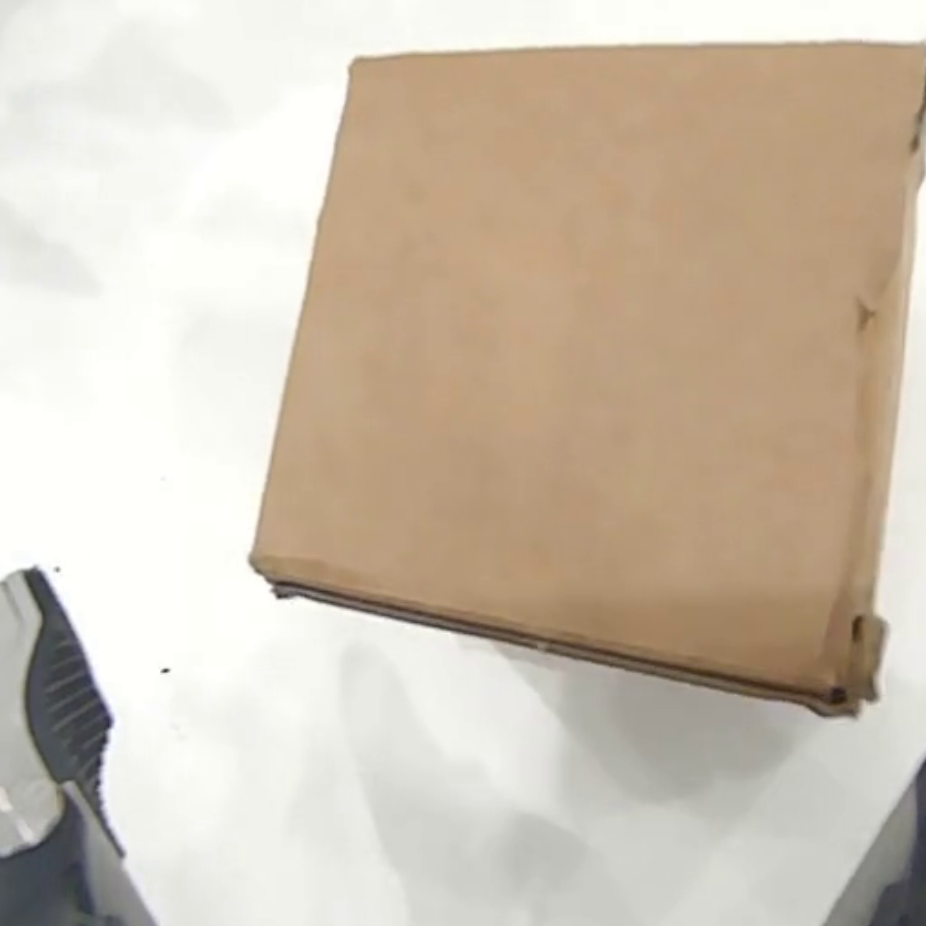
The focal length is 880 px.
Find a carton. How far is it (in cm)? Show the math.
Pixel: (593, 358)
Edges: (559, 652), (618, 46)
Size in the image = √((618 - 559)² + (652 - 46)²) = 609 px
Real size ≈ 8.4 cm
Depth = focal length · real size / size in the image = 880 · 8.4 / 609 = 12.1 cm
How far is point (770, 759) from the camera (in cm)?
17.7
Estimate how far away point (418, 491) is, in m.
0.120
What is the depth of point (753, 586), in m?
0.106
